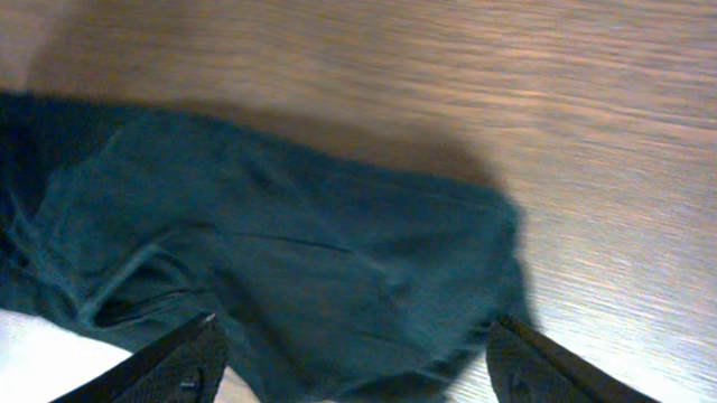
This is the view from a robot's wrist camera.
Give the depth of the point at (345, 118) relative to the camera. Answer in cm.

18.3 centimetres.

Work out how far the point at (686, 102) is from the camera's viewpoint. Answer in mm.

147 millimetres.

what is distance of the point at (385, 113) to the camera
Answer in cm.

17.8 centimetres.

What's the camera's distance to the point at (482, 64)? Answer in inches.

6.5 inches.

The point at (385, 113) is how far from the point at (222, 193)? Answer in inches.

3.8 inches.

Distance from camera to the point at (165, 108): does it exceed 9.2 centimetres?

Yep.

